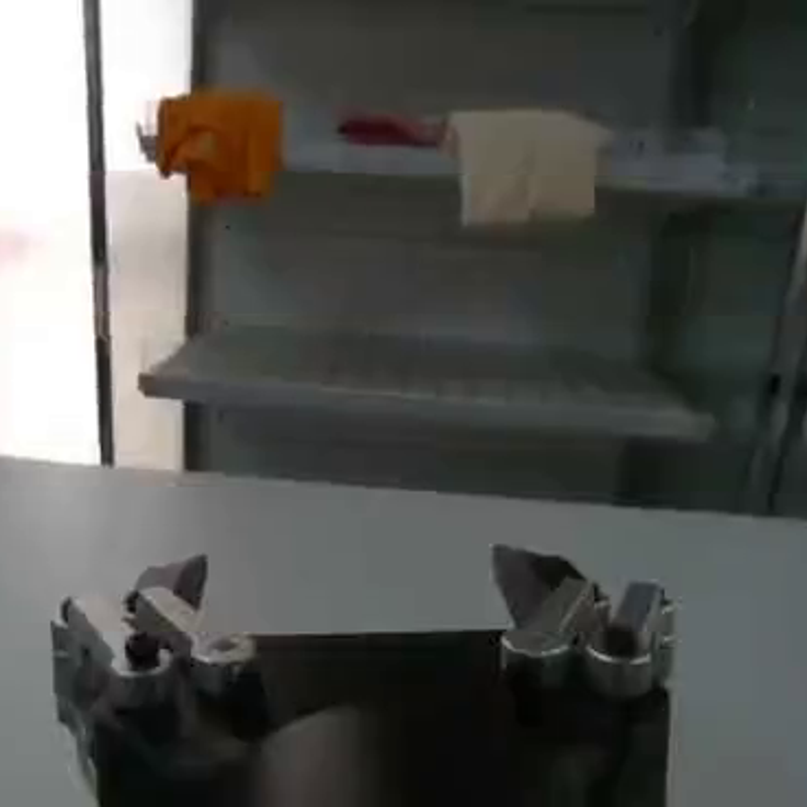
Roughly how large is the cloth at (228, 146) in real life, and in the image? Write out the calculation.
True size ≈ 18.3 cm
Edges: (158, 146), (281, 146)
Size in pixels = 281 - 158 = 123 px
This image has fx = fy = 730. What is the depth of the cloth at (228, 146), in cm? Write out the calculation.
Depth = focal length * true size / size in pixels = 730 * 18.3 / 123 = 108.6 cm
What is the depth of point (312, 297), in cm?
148.6
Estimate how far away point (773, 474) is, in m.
1.01
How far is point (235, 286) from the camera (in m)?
1.49
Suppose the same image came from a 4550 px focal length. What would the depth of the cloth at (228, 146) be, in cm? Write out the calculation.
Depth = focal length * true size / size in pixels = 4550 * 18.3 / 123 = 677.0 cm
